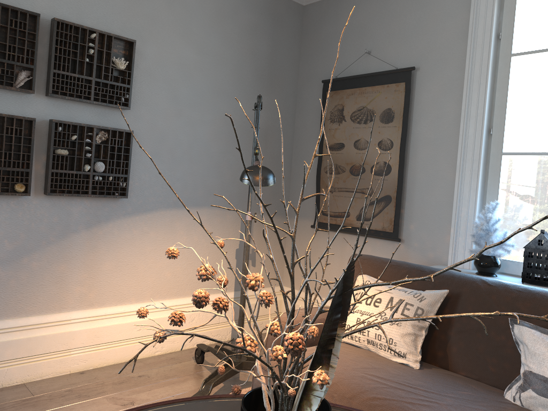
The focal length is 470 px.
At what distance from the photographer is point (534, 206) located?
2578 mm

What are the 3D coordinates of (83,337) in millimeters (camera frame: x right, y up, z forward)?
(-1122, -796, 2799)

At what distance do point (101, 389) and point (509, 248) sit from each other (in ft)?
7.83

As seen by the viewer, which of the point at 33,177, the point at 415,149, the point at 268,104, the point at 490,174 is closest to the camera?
the point at 33,177

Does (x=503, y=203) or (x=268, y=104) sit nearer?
(x=503, y=203)

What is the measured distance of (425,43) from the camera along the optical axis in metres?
3.04

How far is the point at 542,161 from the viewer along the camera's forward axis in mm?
2553

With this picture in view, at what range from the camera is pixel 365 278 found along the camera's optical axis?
97.8 inches

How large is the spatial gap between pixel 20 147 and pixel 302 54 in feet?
7.45

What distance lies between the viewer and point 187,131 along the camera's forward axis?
126 inches

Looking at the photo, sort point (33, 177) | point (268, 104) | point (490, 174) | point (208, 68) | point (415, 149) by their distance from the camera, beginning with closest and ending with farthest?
point (33, 177)
point (490, 174)
point (415, 149)
point (208, 68)
point (268, 104)

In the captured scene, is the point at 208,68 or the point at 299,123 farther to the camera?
the point at 299,123

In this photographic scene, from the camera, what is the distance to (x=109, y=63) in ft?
9.06

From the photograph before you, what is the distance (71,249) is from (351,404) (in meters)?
1.83

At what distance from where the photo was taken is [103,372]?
2.81m

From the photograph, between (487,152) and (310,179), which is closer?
(487,152)

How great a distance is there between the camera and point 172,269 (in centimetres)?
322

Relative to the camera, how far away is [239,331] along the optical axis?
976mm

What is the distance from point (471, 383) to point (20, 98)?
258 centimetres

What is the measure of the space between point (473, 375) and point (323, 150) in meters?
1.98

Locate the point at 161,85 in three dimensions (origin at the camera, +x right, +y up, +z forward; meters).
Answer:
(-0.73, 0.75, 3.06)

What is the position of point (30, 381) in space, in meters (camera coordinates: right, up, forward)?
(-1.34, -0.99, 2.62)

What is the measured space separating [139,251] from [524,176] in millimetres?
2331
